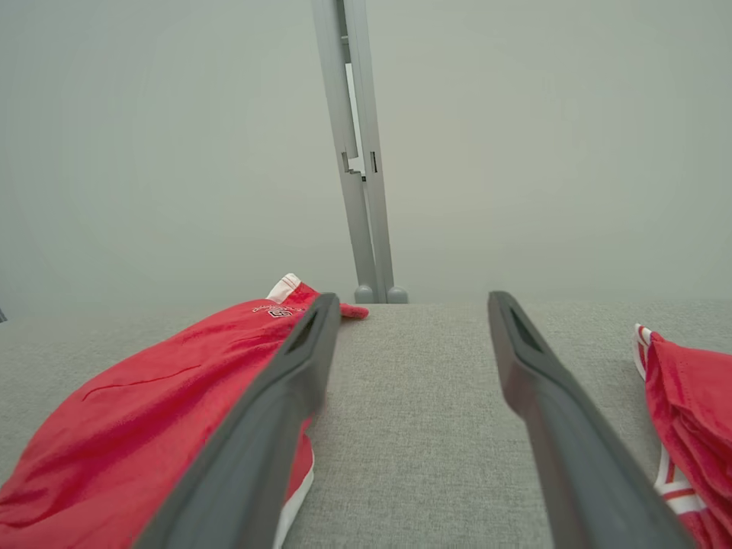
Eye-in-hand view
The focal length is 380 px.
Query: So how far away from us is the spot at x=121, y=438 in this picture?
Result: 9.1in
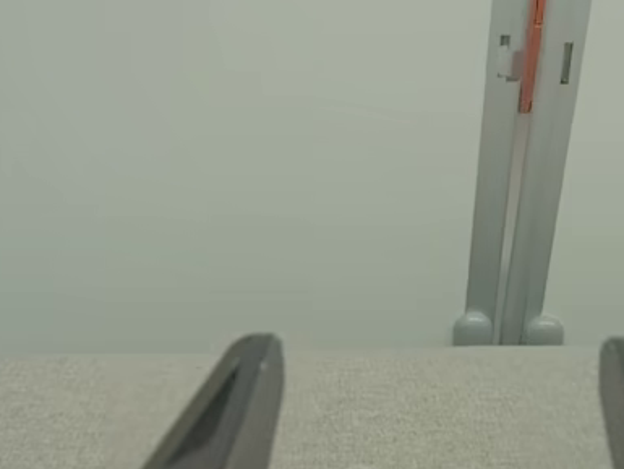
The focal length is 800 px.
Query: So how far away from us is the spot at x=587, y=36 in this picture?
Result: 26.6in
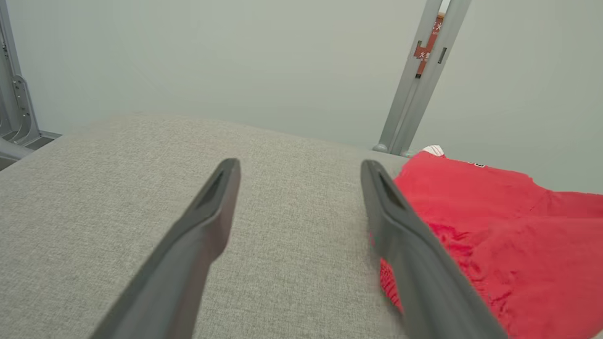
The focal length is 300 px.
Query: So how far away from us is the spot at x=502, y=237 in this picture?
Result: 10.1in
